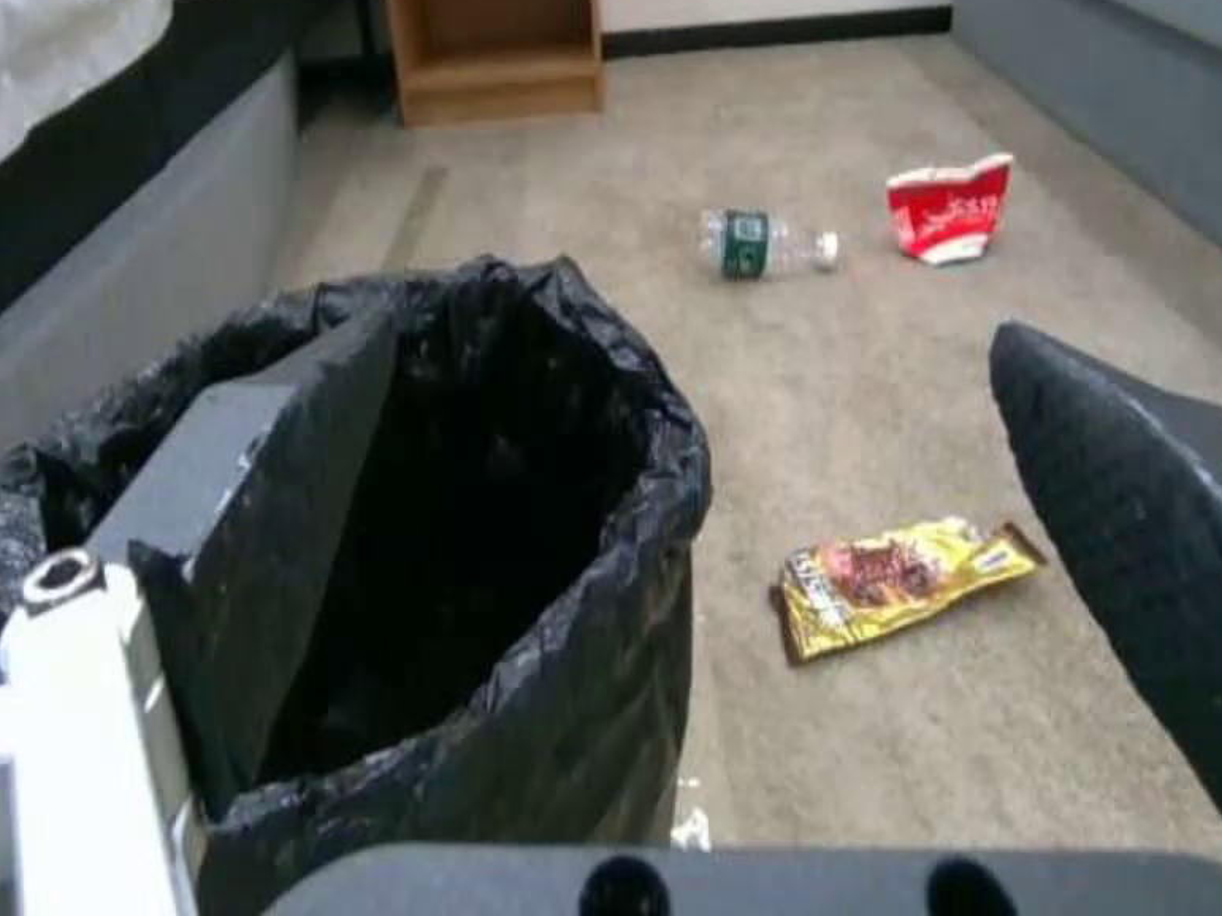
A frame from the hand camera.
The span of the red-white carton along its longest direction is 6 inches.
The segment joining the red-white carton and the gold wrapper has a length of 20 inches.
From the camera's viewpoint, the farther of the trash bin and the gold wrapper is the gold wrapper.
